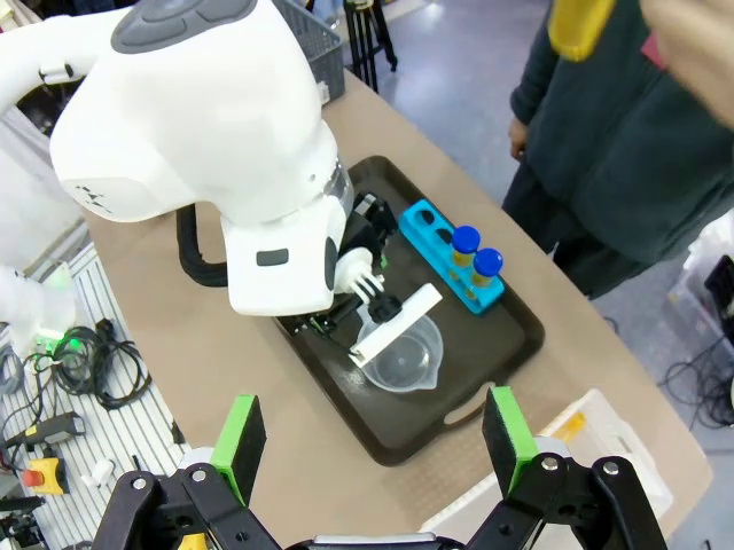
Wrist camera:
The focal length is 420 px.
Looking at the spot at 40,103 and the spot at 680,189, the one further back is the spot at 40,103.
Out of the spot at 509,67 and the spot at 47,324, closest to the camera is the spot at 47,324.
Between the spot at 487,185 and the spot at 48,516, the one more in the foreground is the spot at 48,516.
The distance separating the spot at 487,185 and the spot at 699,495 is roughly 141.6 centimetres.
The spot at 699,495 sits 43.7 centimetres from the camera.
The real-world distance between the spot at 47,324 and the spot at 48,516 is approximately 45.2 centimetres.
As the crow flies, the spot at 40,103 to the spot at 680,189 is 229.9 centimetres.
